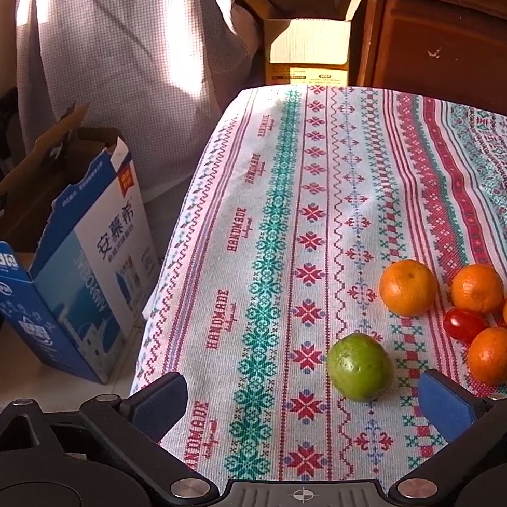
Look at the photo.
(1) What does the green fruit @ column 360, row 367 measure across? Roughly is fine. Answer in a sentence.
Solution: The green fruit @ column 360, row 367 is roughly 28mm across.
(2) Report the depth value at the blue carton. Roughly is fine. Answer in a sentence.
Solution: The distance from the camera to the blue carton is 365mm.
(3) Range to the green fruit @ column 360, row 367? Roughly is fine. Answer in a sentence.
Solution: Judging by eye, the green fruit @ column 360, row 367 is 170mm from the camera.
